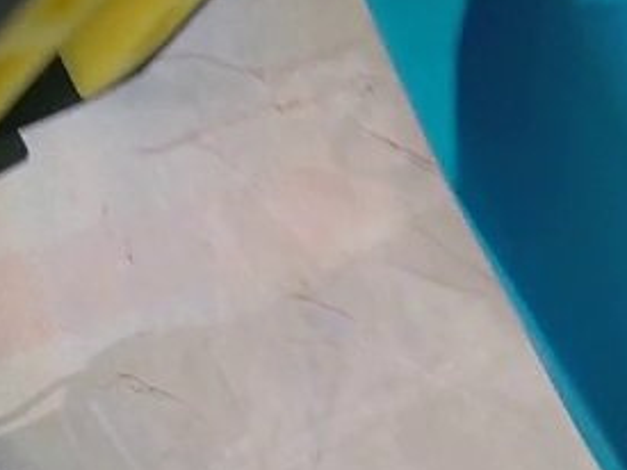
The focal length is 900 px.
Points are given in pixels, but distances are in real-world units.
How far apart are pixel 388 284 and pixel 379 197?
0.01 m

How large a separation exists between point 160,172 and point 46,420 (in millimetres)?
160

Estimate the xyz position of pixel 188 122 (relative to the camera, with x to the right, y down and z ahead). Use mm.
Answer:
(-24, -21, 175)

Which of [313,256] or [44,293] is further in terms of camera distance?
[44,293]

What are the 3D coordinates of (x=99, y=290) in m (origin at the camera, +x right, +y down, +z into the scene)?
(-0.056, 0.015, 0.239)

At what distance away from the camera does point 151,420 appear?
23.9cm

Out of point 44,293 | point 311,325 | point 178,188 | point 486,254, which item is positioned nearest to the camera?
point 486,254

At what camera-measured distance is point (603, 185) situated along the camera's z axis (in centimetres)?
10.1

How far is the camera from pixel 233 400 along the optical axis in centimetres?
19.6

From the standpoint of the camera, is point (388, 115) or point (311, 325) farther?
point (311, 325)

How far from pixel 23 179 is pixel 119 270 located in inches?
2.05

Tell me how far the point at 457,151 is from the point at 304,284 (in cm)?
5.2

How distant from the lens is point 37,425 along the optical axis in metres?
0.33

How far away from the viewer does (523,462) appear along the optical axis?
12.8 cm

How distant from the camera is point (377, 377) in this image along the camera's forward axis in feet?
0.49

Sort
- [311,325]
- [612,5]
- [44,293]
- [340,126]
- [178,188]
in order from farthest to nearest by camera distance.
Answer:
1. [44,293]
2. [178,188]
3. [311,325]
4. [340,126]
5. [612,5]

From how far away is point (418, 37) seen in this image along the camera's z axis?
0.12 m

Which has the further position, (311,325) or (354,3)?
(311,325)

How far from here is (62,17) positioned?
79mm

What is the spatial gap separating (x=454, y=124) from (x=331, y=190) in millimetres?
35

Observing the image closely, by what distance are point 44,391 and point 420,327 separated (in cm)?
20.4

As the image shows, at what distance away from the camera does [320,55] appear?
13.8 cm

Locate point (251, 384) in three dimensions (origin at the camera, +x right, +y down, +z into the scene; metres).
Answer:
(-0.013, 0.031, 0.187)
